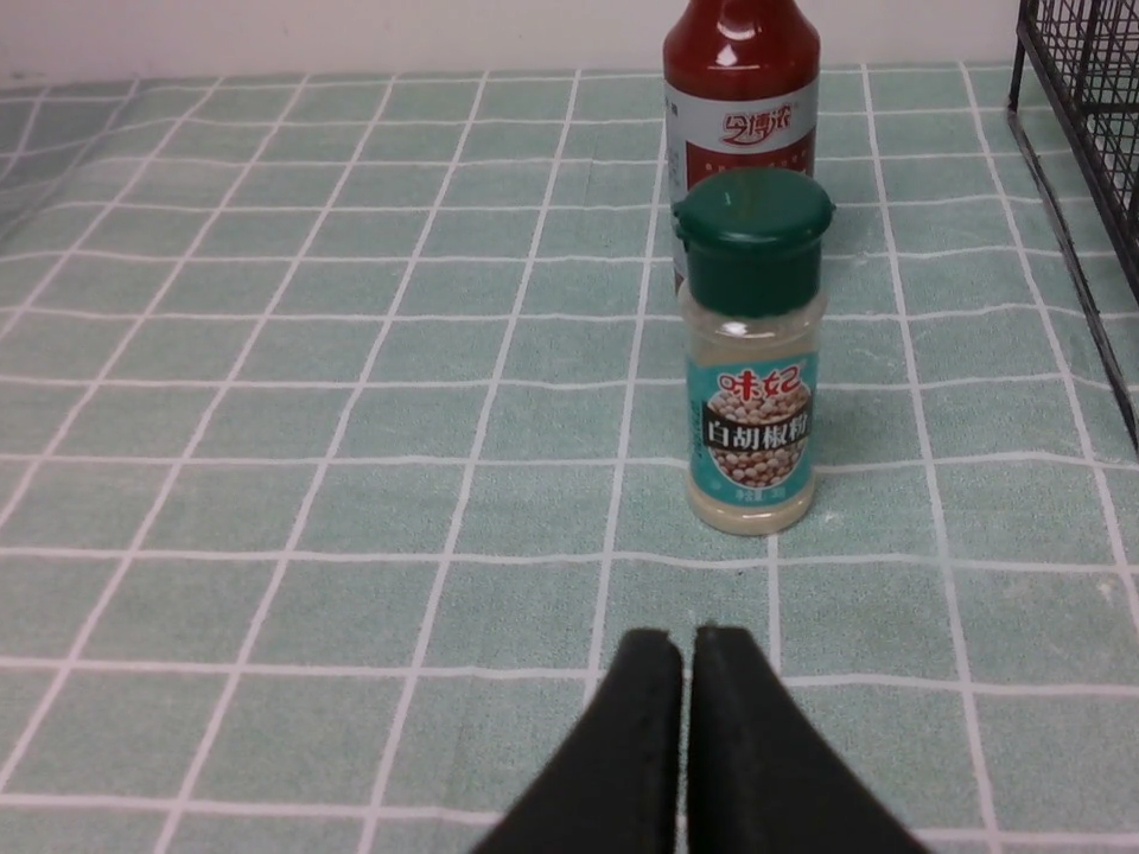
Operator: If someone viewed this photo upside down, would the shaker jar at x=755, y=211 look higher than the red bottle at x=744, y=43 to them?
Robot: Yes
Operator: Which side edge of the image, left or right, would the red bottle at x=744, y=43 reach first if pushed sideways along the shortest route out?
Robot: Right
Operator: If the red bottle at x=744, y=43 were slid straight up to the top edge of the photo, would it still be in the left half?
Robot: No
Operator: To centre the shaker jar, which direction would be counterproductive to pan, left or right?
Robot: Left
